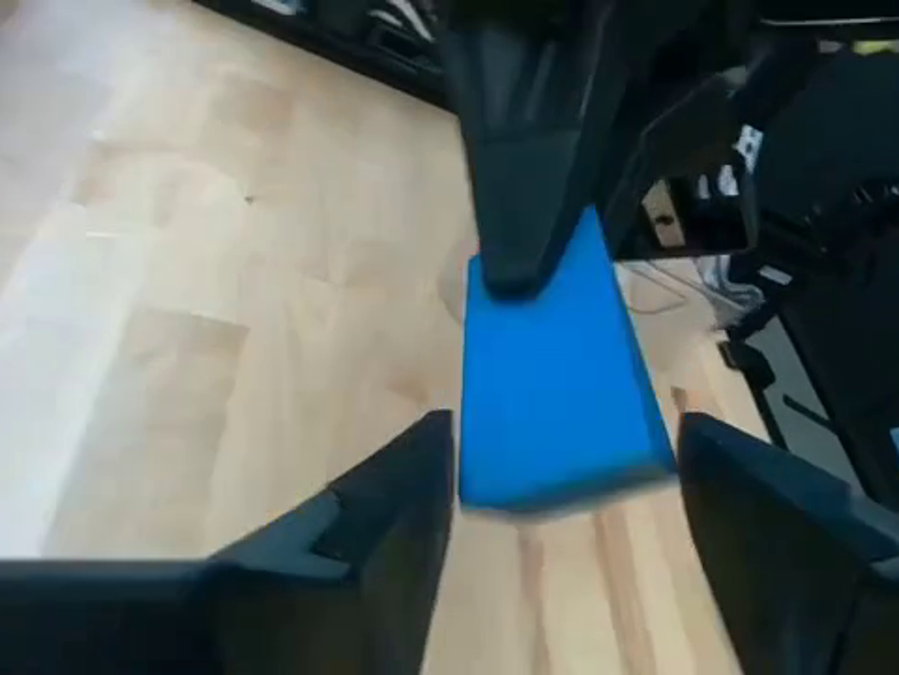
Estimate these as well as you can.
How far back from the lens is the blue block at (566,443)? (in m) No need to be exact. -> 0.09
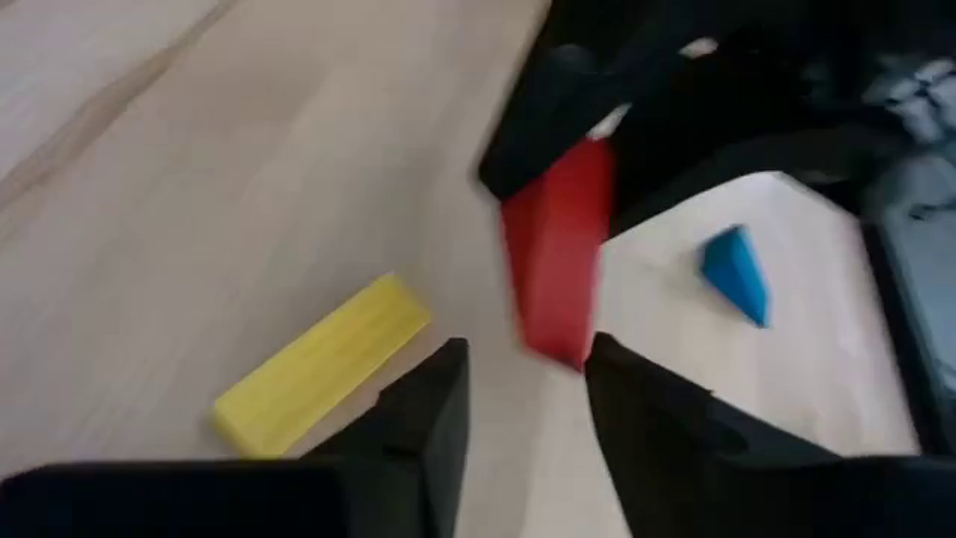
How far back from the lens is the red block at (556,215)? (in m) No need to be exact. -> 0.11
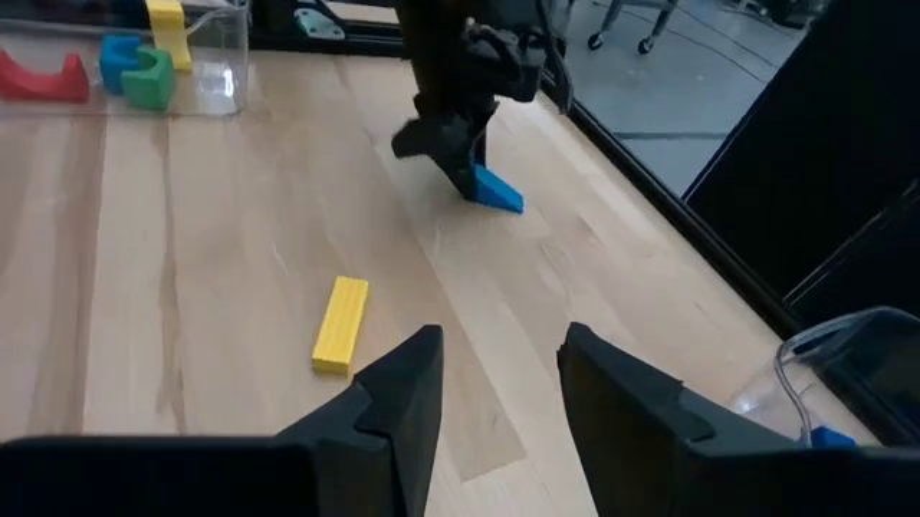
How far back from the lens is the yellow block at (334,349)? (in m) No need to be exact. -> 0.30
